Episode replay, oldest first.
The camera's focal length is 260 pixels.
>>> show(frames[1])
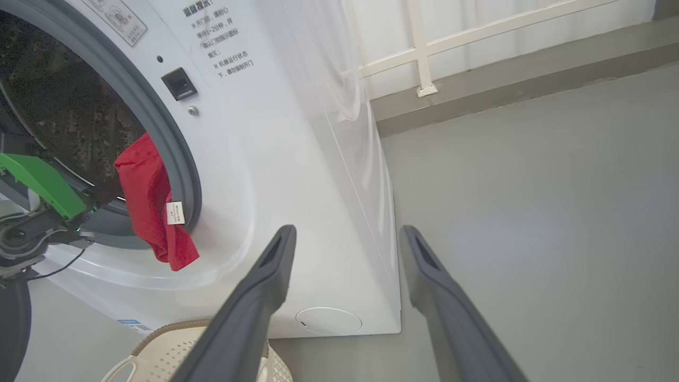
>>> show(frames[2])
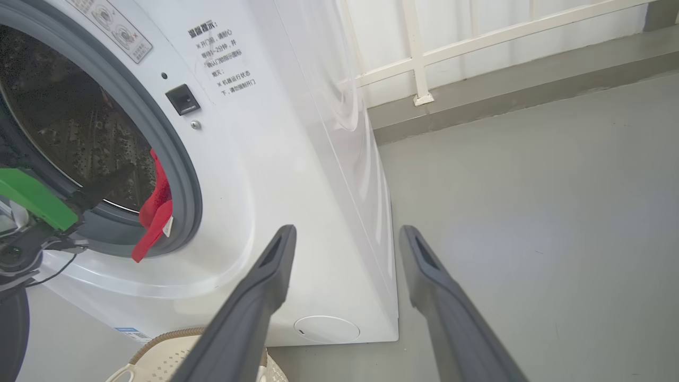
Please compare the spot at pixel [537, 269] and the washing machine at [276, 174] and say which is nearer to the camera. The washing machine at [276, 174].
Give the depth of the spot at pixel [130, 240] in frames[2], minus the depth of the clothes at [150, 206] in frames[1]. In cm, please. 6.0 cm.
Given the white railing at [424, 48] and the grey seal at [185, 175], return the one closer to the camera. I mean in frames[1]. The grey seal.
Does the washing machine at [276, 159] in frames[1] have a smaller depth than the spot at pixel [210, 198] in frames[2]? Yes.
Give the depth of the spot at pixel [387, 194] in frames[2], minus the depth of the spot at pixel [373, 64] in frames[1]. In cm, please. -17.7 cm.
